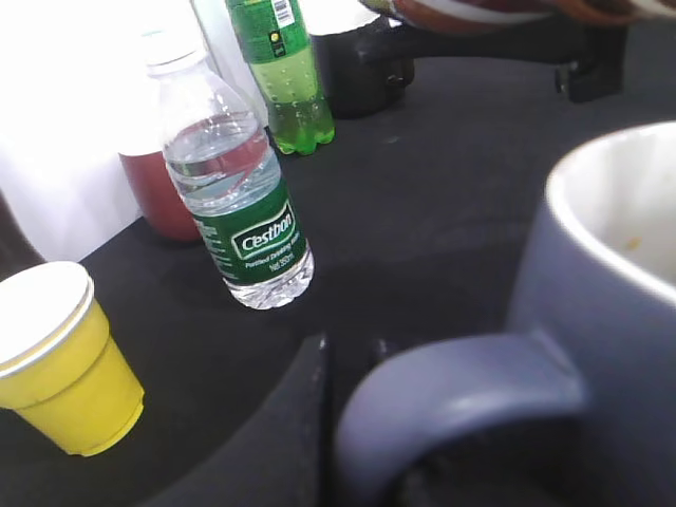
Check: the point at (588, 109) nearer than 100 centimetres to camera? Answer: yes
need distance the point at (501, 70) to the point at (196, 44)
No need to be exact. Write numbers in words. Answer: thirty-six centimetres
What distance is the point at (280, 368) from the camera at? No need to be exact. Write numbers in words. Answer: twenty-eight centimetres
Is the point at (258, 255) nearer the camera than the point at (501, 70) is? Answer: yes
What's the camera's distance to the point at (360, 268)? No need to be exact. Write numbers in words. Answer: thirty-three centimetres
What distance is the point at (196, 44) from the camera at? No need to be exact. Write numbers in words. Answer: twenty-five centimetres
The point at (465, 336) — depth? No need to be exact. Write numbers in words. Answer: twenty-six centimetres
